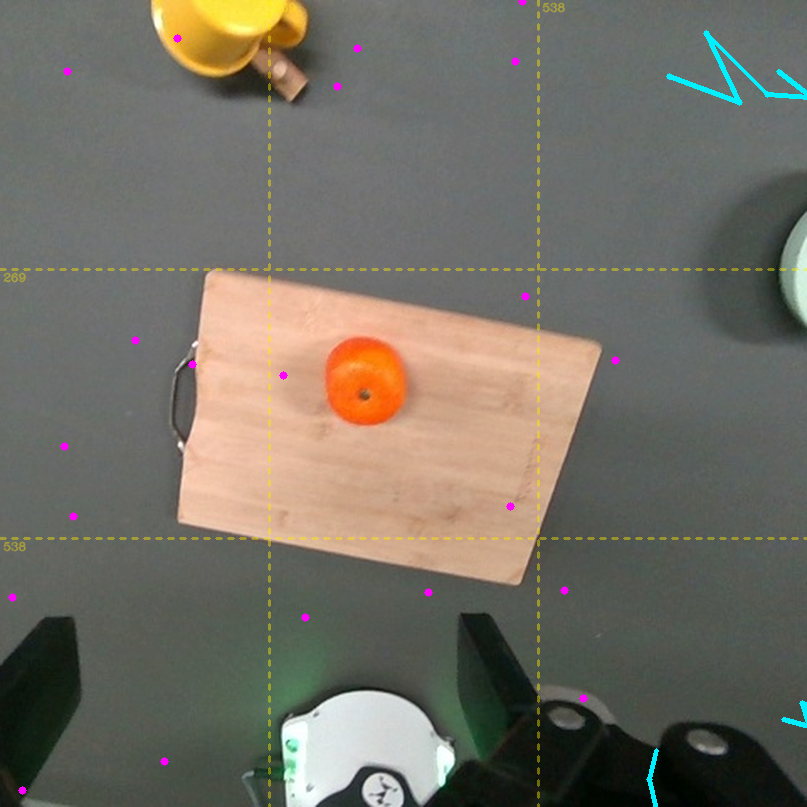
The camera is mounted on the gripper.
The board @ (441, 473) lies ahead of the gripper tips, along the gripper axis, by 415 mm.
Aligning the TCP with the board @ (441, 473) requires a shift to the right.
